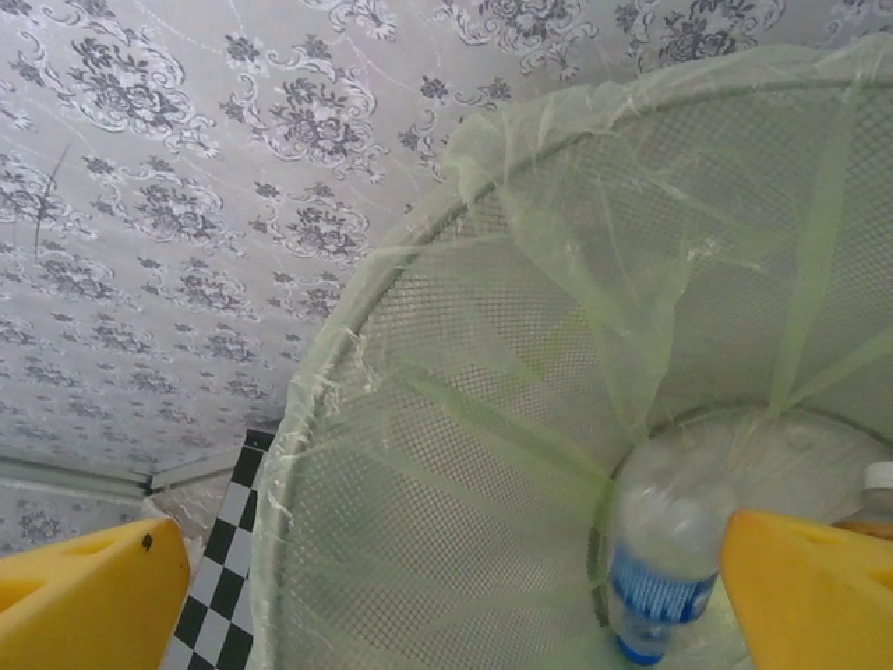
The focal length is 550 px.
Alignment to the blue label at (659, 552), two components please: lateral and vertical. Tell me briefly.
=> Shift it 13.2 cm right and 19.6 cm down.
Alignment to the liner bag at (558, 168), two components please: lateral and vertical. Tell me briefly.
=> Shift it 3.8 cm right and 4.4 cm up.
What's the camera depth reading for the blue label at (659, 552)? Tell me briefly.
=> Roughly 34.0 cm.
